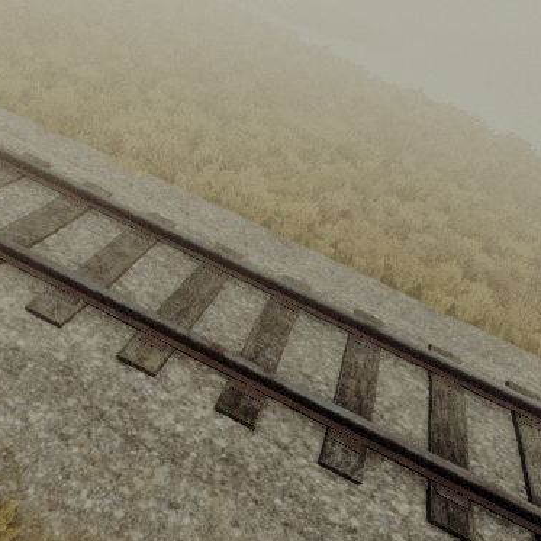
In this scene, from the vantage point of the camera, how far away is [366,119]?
16000 millimetres

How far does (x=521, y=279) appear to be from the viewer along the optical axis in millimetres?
10038

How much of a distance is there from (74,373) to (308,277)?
352 centimetres

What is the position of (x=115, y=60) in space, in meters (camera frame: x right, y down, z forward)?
(-4.02, -5.33, 11.84)

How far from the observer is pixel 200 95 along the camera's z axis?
1287cm

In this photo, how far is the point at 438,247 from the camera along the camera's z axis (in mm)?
9650

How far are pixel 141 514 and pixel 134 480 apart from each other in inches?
10.2

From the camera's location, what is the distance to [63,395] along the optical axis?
3655 mm

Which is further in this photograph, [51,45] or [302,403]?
[51,45]

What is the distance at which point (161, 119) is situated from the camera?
31.8 feet

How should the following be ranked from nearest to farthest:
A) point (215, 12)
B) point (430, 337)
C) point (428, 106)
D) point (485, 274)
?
point (430, 337)
point (485, 274)
point (428, 106)
point (215, 12)

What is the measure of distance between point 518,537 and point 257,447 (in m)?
2.38

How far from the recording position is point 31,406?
349cm

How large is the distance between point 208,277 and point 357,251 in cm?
368

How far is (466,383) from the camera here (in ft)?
18.1

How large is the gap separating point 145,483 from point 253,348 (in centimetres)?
176

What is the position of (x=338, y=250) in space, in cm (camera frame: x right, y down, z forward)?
(116, -33, 853)

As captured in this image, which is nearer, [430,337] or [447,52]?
[430,337]

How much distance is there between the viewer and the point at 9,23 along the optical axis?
1156 cm

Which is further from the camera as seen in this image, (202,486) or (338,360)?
(338,360)

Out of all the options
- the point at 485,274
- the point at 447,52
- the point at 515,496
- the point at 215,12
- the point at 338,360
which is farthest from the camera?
the point at 447,52
